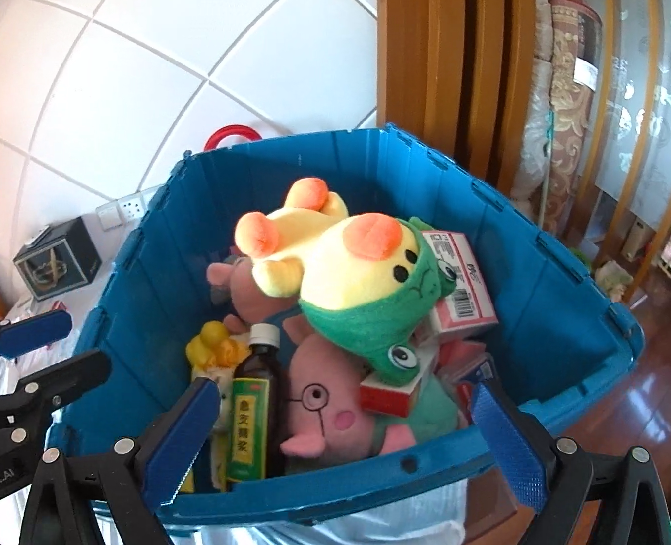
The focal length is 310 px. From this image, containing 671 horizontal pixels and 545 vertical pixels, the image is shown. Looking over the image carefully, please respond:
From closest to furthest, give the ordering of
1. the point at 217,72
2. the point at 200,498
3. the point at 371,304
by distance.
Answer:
the point at 200,498
the point at 371,304
the point at 217,72

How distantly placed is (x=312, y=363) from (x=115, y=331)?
0.17 meters

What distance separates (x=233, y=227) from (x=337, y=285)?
0.46 meters

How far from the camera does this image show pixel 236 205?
0.58m

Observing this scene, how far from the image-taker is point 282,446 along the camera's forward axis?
0.652 ft

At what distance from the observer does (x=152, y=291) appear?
26.8cm

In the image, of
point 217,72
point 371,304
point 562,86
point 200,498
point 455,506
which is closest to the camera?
point 200,498

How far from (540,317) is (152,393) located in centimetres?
35.5

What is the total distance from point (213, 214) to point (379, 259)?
1.462ft

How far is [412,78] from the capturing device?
644mm

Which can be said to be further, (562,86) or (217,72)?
(562,86)

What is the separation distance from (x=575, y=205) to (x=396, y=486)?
1.41 m

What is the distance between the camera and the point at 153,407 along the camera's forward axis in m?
0.21

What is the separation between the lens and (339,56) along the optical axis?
662 mm

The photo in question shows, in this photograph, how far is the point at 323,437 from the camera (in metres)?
0.22

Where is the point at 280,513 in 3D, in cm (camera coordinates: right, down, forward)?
(-2.6, 10.6, 10.4)

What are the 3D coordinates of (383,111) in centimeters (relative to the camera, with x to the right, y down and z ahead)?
(11.9, -41.3, 70.0)

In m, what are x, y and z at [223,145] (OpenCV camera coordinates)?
(-0.280, -0.320, 0.683)

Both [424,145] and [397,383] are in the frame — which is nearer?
[397,383]

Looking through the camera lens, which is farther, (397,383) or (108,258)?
(108,258)

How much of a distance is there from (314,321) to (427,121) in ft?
2.34

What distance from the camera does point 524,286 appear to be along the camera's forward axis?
0.26 m

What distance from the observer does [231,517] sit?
3.94 inches
